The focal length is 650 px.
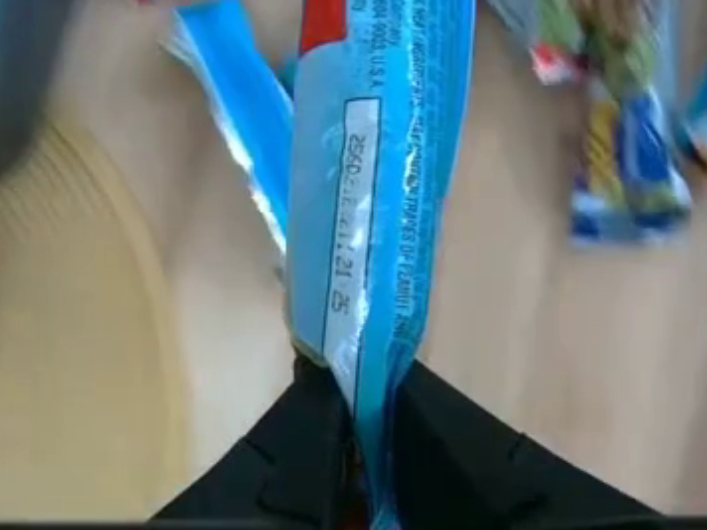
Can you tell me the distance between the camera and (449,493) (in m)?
0.073

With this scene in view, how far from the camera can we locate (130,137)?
0.260 meters

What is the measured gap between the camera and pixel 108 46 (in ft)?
0.882

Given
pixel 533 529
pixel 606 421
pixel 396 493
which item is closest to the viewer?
pixel 533 529

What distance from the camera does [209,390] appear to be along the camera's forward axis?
0.238m

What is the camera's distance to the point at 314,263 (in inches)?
3.84

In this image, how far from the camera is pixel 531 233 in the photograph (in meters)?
0.242

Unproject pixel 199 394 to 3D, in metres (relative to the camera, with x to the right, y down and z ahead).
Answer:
(-0.058, 0.048, 0.238)

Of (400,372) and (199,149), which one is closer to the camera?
(400,372)

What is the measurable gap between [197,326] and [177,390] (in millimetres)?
25

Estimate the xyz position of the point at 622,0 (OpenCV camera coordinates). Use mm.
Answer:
(93, -92, 232)

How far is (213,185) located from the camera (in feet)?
0.832

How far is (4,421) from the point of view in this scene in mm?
239

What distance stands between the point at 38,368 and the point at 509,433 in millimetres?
218

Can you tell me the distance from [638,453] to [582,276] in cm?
6.3

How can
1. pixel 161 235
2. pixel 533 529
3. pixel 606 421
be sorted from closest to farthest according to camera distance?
1. pixel 533 529
2. pixel 606 421
3. pixel 161 235

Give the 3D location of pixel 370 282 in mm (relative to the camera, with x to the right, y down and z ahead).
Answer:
(2, 3, 94)

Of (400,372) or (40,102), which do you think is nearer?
(400,372)

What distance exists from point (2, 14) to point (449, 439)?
25.9 cm

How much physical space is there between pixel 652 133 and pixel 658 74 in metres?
0.024

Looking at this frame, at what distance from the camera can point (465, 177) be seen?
248 mm
